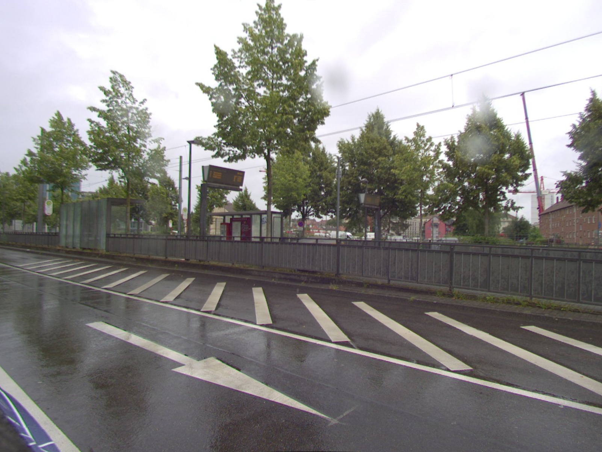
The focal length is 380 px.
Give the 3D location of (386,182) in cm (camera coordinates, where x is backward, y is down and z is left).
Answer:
(-3275, -371, -757)

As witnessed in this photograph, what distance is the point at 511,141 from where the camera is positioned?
2863 centimetres

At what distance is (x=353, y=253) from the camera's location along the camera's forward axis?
356 inches

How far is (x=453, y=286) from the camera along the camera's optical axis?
7.47 meters

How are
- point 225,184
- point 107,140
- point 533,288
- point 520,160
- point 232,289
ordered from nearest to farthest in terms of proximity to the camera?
point 533,288, point 232,289, point 225,184, point 107,140, point 520,160

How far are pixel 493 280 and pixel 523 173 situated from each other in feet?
84.0

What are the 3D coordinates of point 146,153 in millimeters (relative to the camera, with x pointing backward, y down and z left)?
(-18527, -3419, 7478)

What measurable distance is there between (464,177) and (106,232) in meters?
26.0

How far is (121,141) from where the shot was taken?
17235mm

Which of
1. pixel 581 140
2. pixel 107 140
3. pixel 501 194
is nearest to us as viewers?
pixel 107 140

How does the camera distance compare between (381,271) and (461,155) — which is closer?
(381,271)

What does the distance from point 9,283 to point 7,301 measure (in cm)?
371

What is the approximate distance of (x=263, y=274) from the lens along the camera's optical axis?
430 inches

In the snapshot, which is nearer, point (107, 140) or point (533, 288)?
point (533, 288)

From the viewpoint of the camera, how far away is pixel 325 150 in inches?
1678

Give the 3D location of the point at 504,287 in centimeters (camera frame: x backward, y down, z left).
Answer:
(-683, 111, -377)

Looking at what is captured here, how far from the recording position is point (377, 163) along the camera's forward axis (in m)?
32.2

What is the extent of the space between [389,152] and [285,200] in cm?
1144

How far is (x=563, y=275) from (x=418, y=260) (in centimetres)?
259

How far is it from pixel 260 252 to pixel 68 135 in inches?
797

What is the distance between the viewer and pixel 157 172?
1860 centimetres

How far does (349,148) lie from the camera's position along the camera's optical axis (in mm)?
34277

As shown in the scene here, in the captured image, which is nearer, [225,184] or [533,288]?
[533,288]
